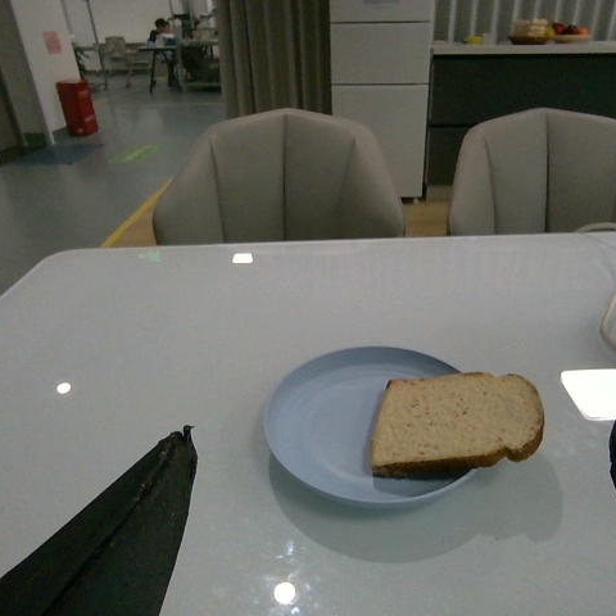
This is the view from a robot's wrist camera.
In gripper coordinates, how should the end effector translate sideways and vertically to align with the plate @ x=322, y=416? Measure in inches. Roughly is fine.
left: 1, down: 10

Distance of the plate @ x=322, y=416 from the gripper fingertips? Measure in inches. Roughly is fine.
15

